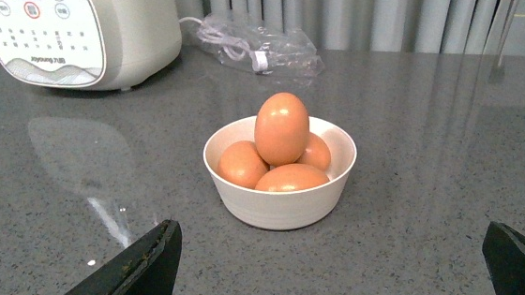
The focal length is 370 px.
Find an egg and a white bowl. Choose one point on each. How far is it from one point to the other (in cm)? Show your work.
Egg: at (281, 129), depth ≈ 27.4 cm
White bowl: at (292, 210), depth ≈ 25.8 cm
Gap in the image plane ≈ 5.7 cm
Depth gap = 27.4 − 25.8 = 1.6 cm
Total distance = √(gap in the image plane² + depth gap²) = √(5.7² + 1.6²) = 5.9 cm
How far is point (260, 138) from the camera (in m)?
0.28
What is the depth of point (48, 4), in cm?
41.6
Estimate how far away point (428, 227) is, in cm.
28.6
